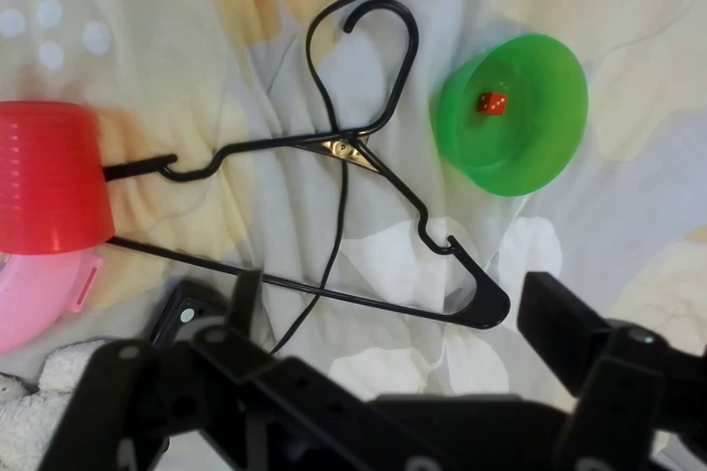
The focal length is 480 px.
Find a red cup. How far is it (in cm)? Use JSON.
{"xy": [46, 195], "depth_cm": 28.2}
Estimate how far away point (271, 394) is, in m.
0.087
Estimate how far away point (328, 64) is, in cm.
34.6
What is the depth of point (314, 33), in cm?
33.7
